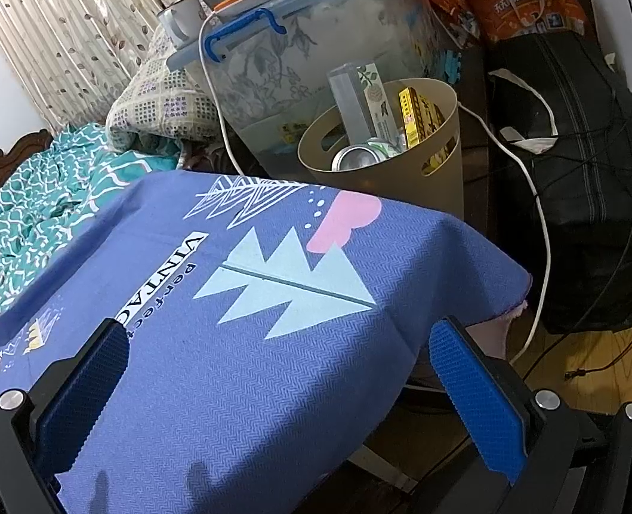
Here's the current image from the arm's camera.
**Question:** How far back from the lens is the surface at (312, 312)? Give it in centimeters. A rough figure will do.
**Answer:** 24

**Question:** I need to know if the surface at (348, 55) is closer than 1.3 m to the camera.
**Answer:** yes

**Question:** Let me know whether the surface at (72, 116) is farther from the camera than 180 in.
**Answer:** no

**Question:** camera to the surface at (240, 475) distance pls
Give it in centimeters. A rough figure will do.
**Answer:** 18

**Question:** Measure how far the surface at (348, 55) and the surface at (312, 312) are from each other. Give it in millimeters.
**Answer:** 439

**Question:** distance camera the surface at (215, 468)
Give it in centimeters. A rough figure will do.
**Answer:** 18

